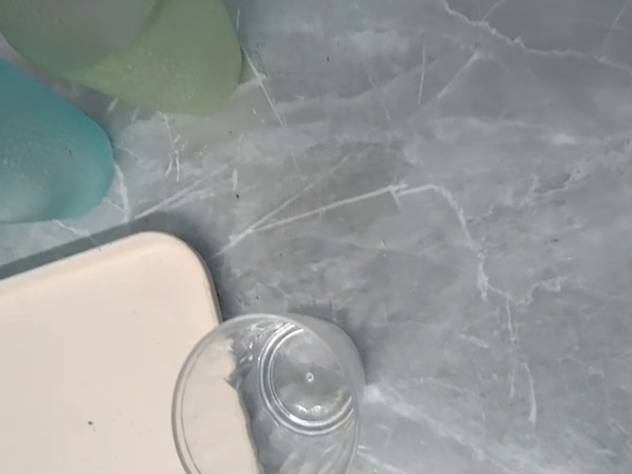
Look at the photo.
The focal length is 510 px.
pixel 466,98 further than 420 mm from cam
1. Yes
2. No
2.
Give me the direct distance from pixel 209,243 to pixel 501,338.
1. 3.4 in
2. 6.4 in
2.
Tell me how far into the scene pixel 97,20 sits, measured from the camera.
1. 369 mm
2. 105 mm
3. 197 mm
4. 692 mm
3.
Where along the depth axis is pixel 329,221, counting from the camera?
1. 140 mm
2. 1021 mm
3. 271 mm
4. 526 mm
3.
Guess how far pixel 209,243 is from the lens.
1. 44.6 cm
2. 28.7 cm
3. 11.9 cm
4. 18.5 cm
2.
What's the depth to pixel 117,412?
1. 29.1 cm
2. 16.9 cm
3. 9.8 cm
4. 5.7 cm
1.
